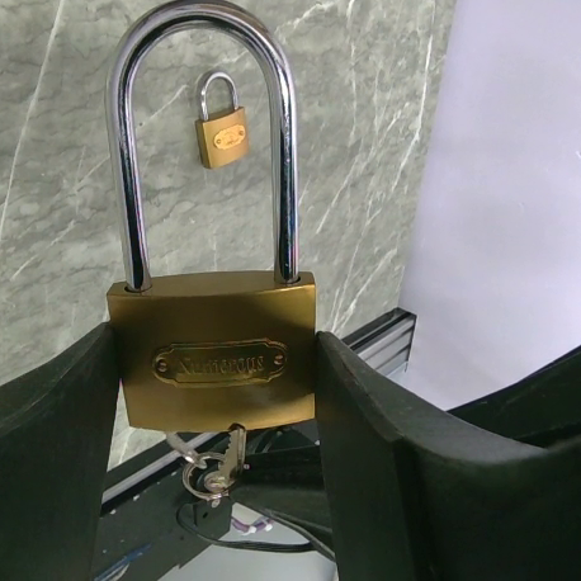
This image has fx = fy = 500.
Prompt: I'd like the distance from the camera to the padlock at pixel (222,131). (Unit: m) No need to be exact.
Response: 0.32 meters.

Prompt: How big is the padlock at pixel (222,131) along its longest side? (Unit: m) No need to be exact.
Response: 0.06 meters.

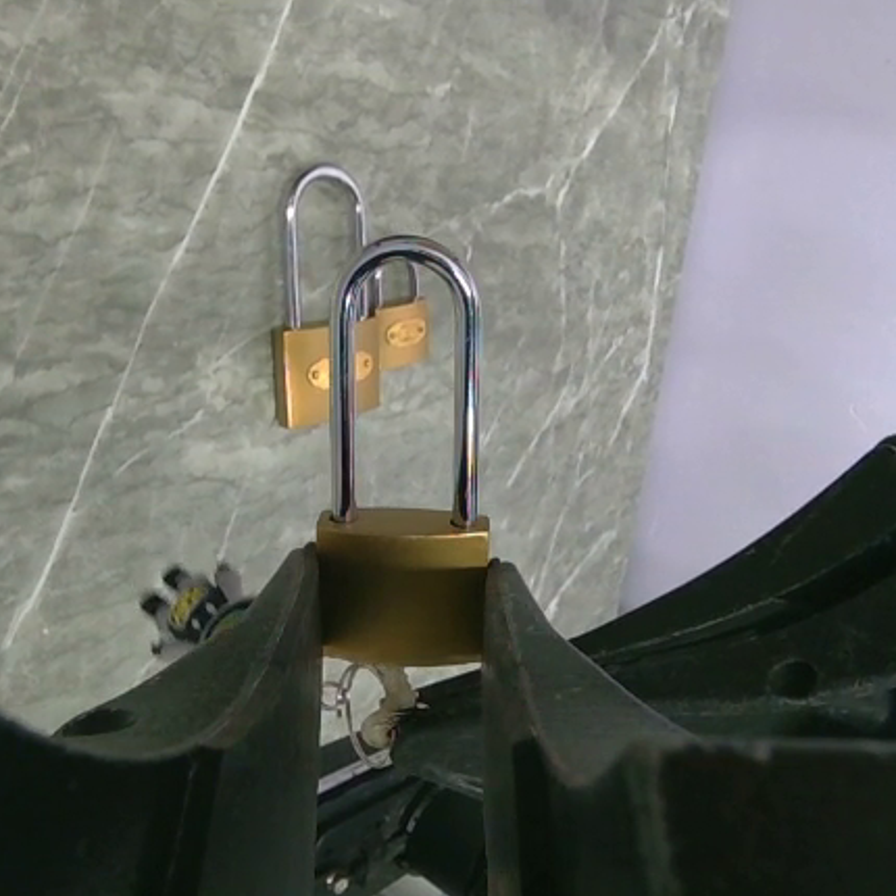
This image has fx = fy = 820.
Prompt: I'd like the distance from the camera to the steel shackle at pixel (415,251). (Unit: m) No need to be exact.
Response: 0.12 meters.

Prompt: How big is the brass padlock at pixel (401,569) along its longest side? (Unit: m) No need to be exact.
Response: 0.07 meters.

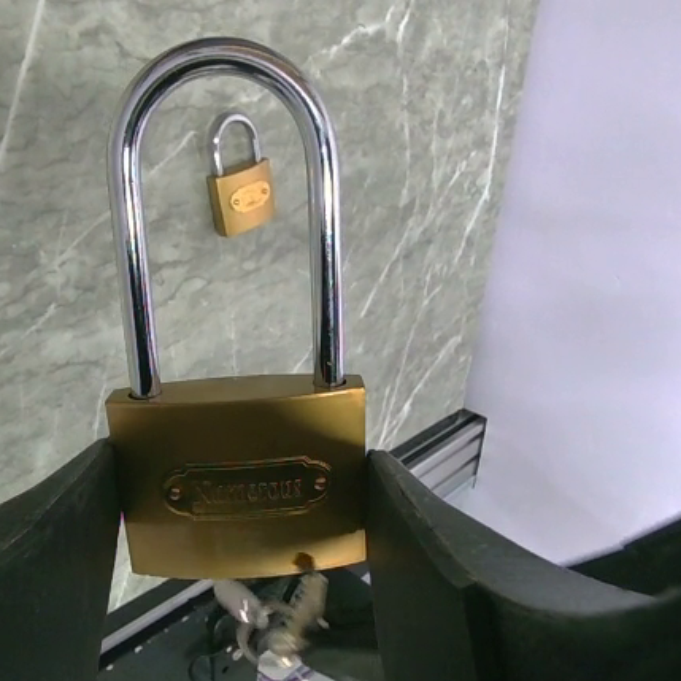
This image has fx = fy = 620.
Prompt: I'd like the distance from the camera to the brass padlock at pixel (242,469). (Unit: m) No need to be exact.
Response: 0.14 meters.

